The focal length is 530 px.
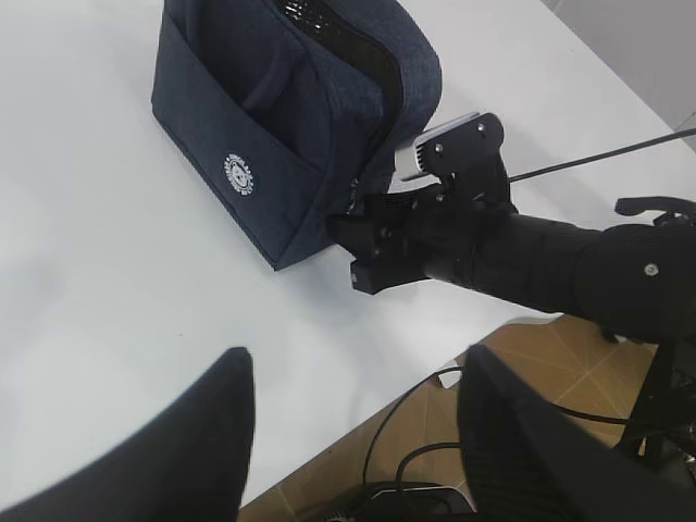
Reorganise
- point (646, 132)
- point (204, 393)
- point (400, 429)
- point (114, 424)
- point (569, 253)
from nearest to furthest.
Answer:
point (204, 393)
point (569, 253)
point (114, 424)
point (646, 132)
point (400, 429)

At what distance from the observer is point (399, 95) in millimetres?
355

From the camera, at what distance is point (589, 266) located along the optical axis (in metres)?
0.286

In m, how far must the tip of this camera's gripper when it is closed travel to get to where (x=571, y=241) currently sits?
0.217

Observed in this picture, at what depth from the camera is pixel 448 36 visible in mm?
717

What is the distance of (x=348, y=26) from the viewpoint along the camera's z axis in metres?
0.363

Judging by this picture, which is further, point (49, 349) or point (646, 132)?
point (646, 132)

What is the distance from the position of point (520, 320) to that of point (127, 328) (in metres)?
0.359

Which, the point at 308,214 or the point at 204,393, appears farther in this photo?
the point at 308,214

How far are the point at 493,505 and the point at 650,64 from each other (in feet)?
2.850

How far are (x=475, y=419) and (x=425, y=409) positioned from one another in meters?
1.205

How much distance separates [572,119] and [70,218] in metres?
0.603

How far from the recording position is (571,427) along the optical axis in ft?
0.278

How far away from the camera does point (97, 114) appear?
0.497 metres

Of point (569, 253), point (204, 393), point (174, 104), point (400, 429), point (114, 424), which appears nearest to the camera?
point (204, 393)

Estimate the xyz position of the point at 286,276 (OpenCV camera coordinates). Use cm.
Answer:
(-5.5, 3.0, 47.3)

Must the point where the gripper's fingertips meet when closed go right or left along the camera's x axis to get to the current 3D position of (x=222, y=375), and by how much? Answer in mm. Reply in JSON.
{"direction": "left", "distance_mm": 26}

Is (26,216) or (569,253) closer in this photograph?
(569,253)

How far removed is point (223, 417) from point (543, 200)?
1.915 feet

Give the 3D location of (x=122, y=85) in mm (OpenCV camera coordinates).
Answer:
(-219, -153, 522)

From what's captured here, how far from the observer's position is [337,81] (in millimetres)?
331

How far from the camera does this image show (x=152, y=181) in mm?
481

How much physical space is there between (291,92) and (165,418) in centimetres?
29.3

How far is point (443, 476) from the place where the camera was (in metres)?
1.191

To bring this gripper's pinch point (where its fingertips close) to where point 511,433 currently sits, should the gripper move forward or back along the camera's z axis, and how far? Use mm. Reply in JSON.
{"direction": "back", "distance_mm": 33}

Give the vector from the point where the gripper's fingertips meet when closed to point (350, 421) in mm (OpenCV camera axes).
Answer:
(0, 111, 308)

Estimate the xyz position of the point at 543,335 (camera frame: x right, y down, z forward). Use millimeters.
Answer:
(515, 245, 1421)
